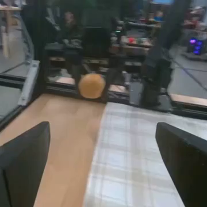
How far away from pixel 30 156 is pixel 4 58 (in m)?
3.695

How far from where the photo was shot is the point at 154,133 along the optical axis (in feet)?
1.580

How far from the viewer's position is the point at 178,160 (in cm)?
8.8

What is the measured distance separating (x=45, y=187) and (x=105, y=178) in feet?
0.336

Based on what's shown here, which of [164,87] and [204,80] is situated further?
[204,80]

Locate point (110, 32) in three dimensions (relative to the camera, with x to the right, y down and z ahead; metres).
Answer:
(0.011, -0.123, 0.326)

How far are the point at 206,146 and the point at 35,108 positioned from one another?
49.9 cm

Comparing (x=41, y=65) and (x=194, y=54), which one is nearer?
(x=41, y=65)

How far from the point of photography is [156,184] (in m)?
0.335

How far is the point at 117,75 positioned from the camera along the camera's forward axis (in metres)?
0.351

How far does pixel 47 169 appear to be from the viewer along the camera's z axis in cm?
32.6

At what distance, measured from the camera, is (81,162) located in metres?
0.358

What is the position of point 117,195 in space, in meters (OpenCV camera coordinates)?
(0.021, 0.145, 0.299)

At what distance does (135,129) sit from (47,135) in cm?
40.0

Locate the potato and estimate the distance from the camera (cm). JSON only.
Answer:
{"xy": [91, 84], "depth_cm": 31.1}

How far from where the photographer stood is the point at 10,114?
0.467 metres

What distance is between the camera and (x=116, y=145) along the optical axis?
0.416 metres

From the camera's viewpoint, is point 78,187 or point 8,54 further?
point 8,54
